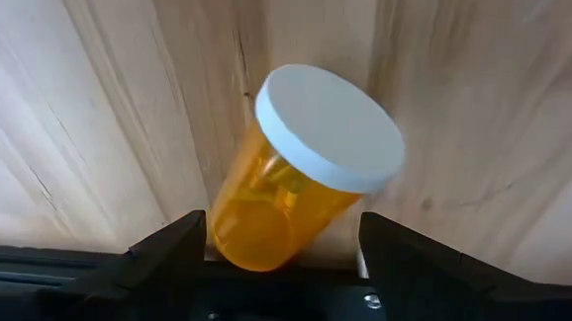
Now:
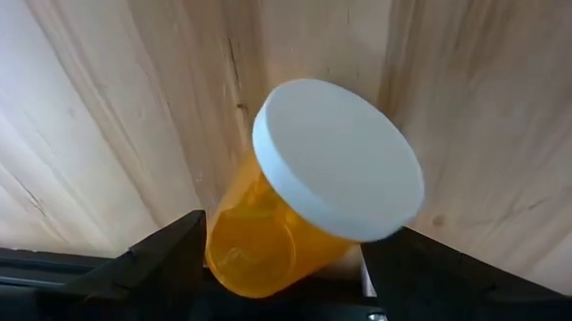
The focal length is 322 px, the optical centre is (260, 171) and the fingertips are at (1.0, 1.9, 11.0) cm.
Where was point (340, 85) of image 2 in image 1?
[331, 71]
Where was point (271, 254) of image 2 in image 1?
[271, 234]
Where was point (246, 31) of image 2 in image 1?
[254, 25]
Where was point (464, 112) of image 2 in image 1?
[444, 98]
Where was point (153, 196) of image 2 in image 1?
[163, 186]
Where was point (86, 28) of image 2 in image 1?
[114, 24]
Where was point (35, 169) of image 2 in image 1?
[50, 159]
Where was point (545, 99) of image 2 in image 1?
[512, 86]
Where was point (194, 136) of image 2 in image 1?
[204, 125]
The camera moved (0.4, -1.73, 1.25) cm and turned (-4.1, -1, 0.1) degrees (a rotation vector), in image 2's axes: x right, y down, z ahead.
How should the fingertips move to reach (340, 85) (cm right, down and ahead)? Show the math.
In image 1: (331, 71)
Lens distortion: small
Without the rotation = (331, 71) rotated by (4.1, 1, -0.1) degrees = (339, 45)
Disparity in y = 45 - 85 = -40 px
Pixels from centre = 45 - 171 = -126 px
Depth = (focal length * move down - pixels from centre * move ahead) / disparity = (322 * (-1.73) - (-126) * 1.25) / (-40) = (-557.06 - (-157.5)) / (-40) = -399.56 / (-40) = 10.0 cm
Right of the camera = (x - centre x) * depth / focal length = (340 - 260) * 10.0 / 322 = 2.5 cm
Down from the camera = (y - centre y) * depth / focal length = (85 - 171) * 10.0 / 322 = -2.7 cm
Offset = (right, down, depth) - fingertips = (2.5, -2.7, 10.0) - (1.0, 1.9, 11.0) = (1.5, -4.6, -1.0) cm
Between the fingers? no
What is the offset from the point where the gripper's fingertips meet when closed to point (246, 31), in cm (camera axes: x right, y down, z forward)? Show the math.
In image 1: (254, 25)
Lens distortion: small
Without the rotation = (254, 25) rotated by (4.1, 1, -0.1) degrees = (259, -4)
Disparity in y = -4 - 31 = -35 px
Pixels from centre = -4 - 171 = -175 px
Depth = (focal length * move down - pixels from centre * move ahead) / disparity = (322 * (-1.73) - (-175) * 1.25) / (-35) = (-557.06 - (-218.75)) / (-35) = -338.31 / (-35) = 9.7 cm
Right of the camera = (x - centre x) * depth / focal length = (246 - 260) * 9.7 / 322 = -0.4 cm
Down from the camera = (y - centre y) * depth / focal length = (31 - 171) * 9.7 / 322 = -4.2 cm
Offset = (right, down, depth) - fingertips = (-0.4, -4.2, 9.7) - (1.0, 1.9, 11.0) = (-1.4, -6.1, -1.3) cm
Between the fingers? no
